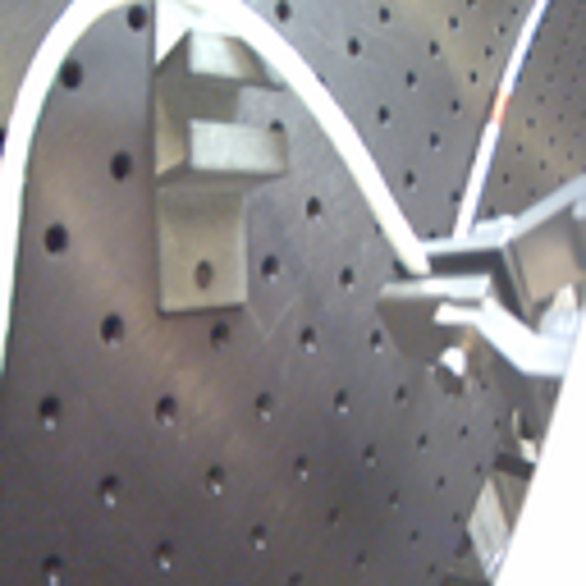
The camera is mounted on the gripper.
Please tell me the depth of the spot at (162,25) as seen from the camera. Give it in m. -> about 0.13 meters
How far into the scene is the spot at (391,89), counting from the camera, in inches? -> about 8 inches
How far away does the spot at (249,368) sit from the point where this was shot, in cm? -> about 15 centimeters
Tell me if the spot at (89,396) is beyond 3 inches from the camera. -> yes
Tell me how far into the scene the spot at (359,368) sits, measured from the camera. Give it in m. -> about 0.18 meters
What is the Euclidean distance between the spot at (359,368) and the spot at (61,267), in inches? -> about 4 inches
